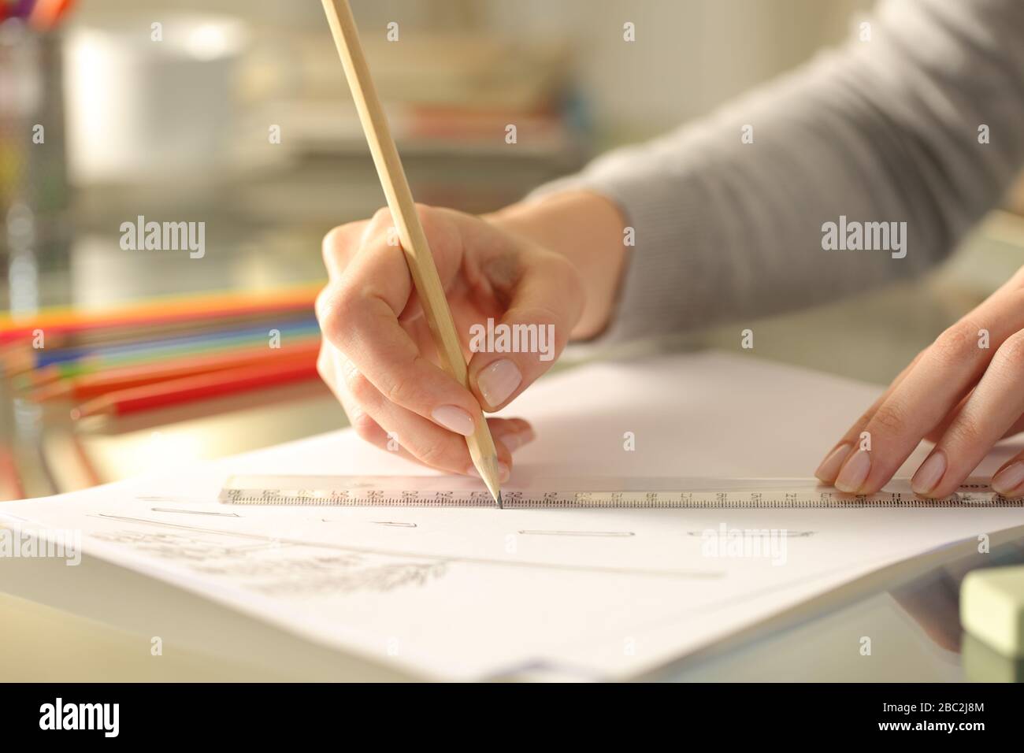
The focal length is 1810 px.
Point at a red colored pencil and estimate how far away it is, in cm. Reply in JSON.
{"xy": [170, 371], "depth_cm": 64.7}
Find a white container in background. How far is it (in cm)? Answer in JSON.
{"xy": [153, 99], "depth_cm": 89.4}
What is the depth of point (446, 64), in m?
1.098
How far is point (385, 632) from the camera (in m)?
0.440
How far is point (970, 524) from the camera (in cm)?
49.9
